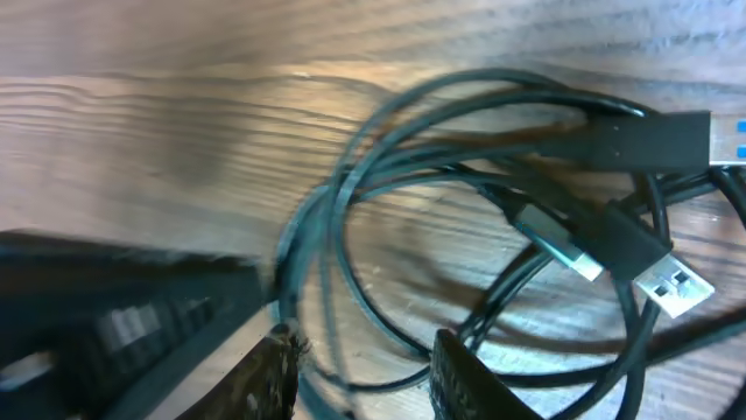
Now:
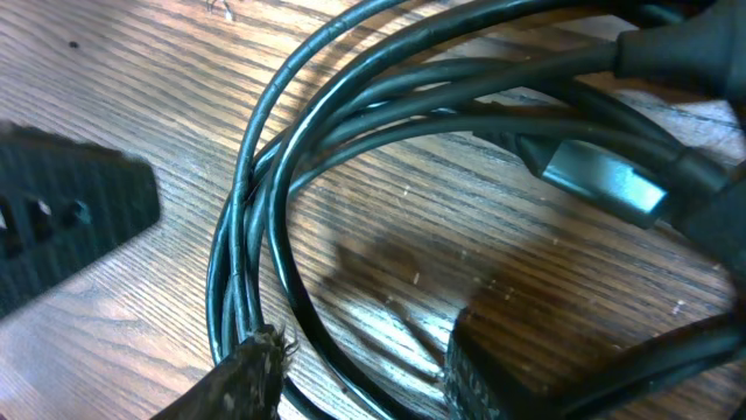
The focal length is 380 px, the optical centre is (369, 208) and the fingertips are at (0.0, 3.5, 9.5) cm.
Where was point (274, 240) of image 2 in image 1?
[321, 262]
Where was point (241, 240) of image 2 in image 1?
[287, 270]
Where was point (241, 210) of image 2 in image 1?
[287, 253]
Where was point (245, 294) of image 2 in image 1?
[281, 311]
